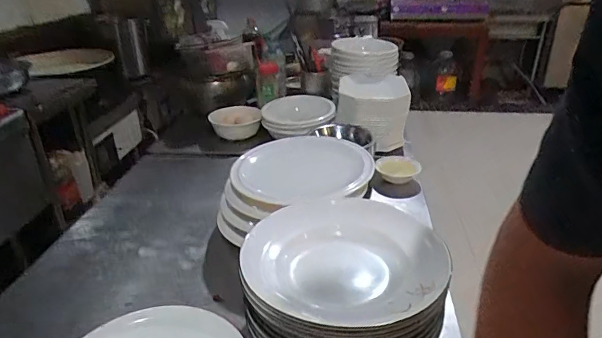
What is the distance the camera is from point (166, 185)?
1179mm

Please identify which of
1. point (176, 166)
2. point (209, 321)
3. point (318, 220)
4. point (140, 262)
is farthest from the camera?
point (176, 166)

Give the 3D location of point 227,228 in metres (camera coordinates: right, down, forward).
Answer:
(-0.146, 0.118, 0.867)

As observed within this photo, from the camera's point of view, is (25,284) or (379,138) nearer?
(25,284)

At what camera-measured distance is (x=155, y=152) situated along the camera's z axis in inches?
55.22

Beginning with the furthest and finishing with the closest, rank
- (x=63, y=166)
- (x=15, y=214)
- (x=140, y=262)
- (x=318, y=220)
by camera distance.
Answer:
(x=63, y=166) → (x=15, y=214) → (x=140, y=262) → (x=318, y=220)

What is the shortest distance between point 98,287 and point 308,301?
1.426 feet

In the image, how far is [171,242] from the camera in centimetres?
93.1

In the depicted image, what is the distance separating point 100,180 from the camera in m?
2.568

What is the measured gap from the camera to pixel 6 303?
2.426ft

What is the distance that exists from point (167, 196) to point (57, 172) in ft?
4.323

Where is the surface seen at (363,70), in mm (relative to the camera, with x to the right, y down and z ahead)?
(189, -299, 1326)

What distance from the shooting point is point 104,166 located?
8.670 ft

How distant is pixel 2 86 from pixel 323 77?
5.564ft

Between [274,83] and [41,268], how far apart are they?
795 millimetres

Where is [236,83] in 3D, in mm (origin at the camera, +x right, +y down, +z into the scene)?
(-229, -302, 1550)

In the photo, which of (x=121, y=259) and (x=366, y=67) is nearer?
(x=121, y=259)

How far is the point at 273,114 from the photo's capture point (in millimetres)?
1380

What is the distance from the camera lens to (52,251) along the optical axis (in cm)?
91.1

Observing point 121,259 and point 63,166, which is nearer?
point 121,259

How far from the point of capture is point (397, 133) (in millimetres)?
1245

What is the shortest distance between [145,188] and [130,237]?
9.33 inches

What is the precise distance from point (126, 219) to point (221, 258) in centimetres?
23.9
